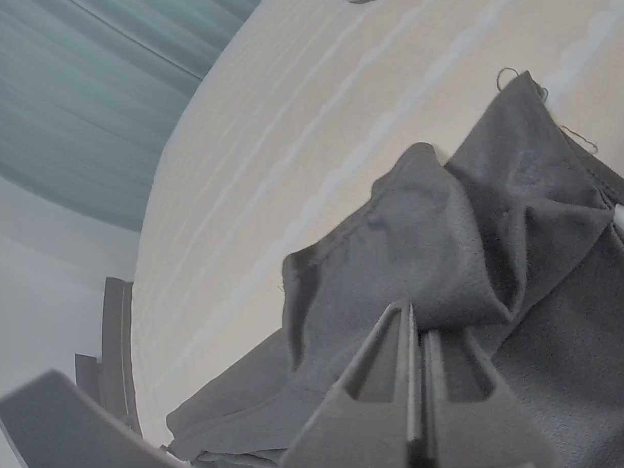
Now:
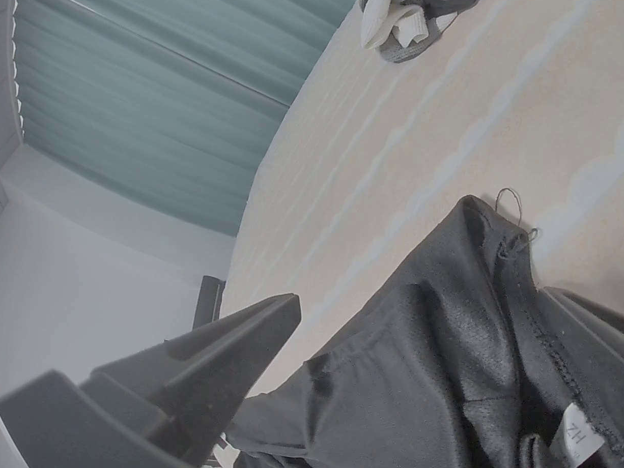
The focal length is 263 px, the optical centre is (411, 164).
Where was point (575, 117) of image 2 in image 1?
[555, 20]
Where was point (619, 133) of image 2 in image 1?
[590, 26]
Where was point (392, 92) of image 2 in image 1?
[358, 26]
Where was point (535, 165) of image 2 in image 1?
[527, 50]
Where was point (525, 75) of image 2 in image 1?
out of view
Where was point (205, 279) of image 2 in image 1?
[109, 280]
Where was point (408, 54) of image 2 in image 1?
out of view
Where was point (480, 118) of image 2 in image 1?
[468, 28]
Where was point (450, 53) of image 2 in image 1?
out of view
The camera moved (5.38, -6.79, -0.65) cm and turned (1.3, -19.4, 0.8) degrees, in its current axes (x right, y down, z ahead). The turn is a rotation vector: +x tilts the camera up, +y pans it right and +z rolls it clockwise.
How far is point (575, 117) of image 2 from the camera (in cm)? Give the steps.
In image 1: (555, 20)
Lens distortion: too large to triangulate
Depth ≈ 11.2 cm
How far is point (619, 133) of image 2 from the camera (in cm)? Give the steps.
In image 1: (590, 26)
Lens distortion: too large to triangulate
Depth ≈ 9.3 cm
